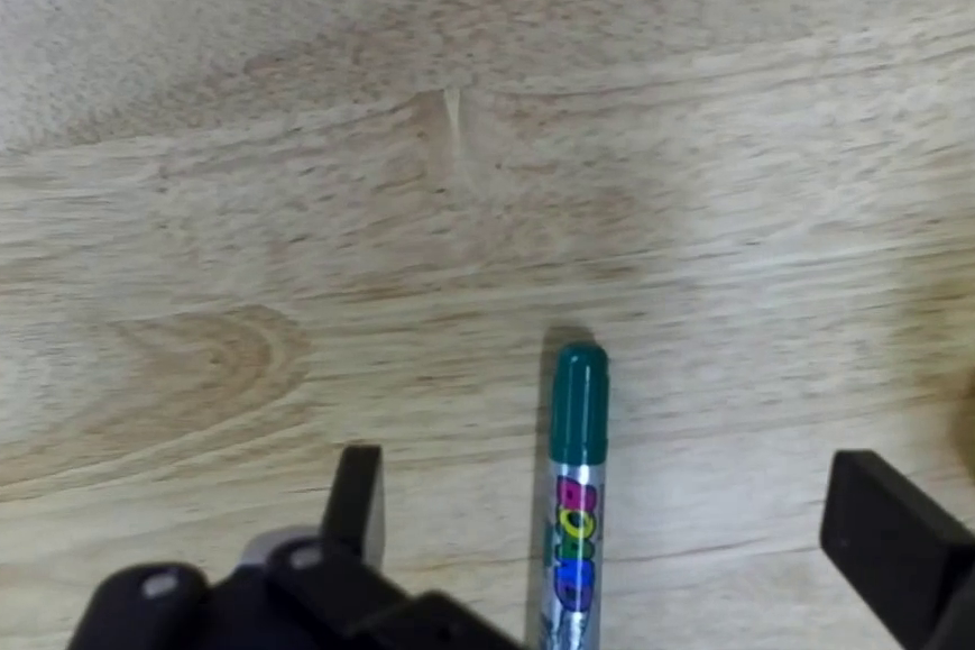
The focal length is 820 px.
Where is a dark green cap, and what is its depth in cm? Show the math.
Pixel: (581, 368)
Edge pixels: (577, 464), (581, 343)
Size in the image = sqrt((581 - 577)**2 + (464 - 343)**2) = 121 px
True size ~ 3.5 cm
Distance = focal length * true size / size in the image = 820 * 3.5 / 121 = 23.7 cm
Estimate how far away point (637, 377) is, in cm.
24.6
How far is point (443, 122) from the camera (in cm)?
22.6
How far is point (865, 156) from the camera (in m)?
0.227
